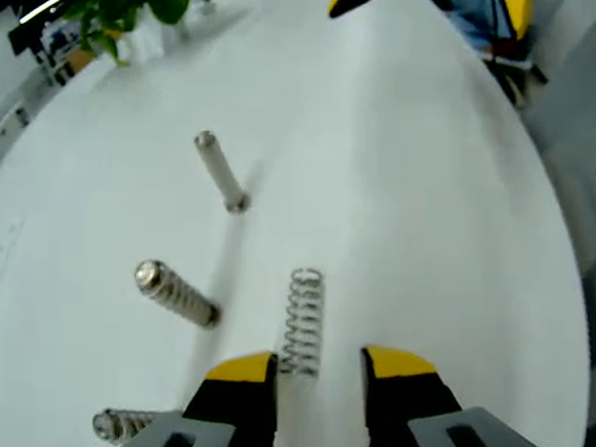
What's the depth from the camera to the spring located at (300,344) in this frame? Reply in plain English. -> The camera is separated from the spring located at (300,344) by 126 millimetres.
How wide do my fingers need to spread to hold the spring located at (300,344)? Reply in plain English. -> A grasp on the spring located at (300,344) requires a jaw opening of about 16 millimetres.
